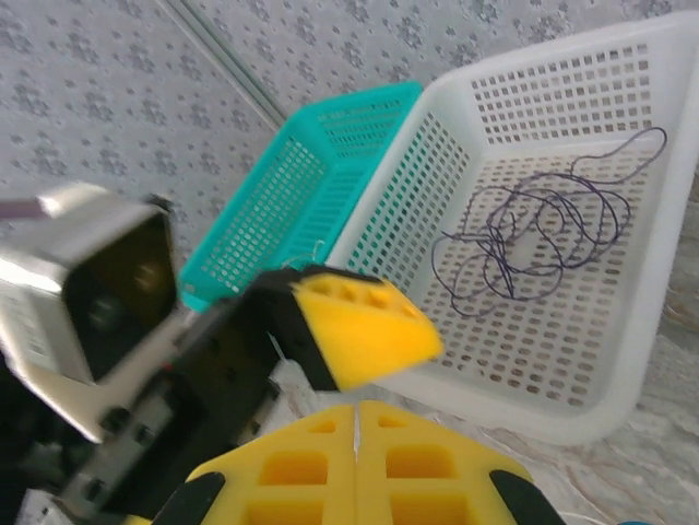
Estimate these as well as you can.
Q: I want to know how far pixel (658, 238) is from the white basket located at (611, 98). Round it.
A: 0.22 meters.
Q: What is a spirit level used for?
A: It is used to check whether a surface is perfectly horizontal or vertical.
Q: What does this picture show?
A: It shows yellow-tipped robot grippers near a white plastic basket holding a tangled dark purple cord, with a teal basket beside it.
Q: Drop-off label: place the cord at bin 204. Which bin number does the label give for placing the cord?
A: Bin 204.
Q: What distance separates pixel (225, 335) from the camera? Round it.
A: 0.17 meters.
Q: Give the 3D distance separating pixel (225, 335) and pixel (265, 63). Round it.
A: 0.75 meters.
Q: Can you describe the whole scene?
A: Two perforated plastic baskets, one white and one teal, sit side by side on a marble-patterned surface, and a loose tangle of dark cord lies in the white one. Yellow gripper fingers and black and silver robot parts fill the lower and left side of the view. Behind them is a grey surface with a floral pattern.
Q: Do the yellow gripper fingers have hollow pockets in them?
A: Yes, the yellow fingers have hollow pockets in them.
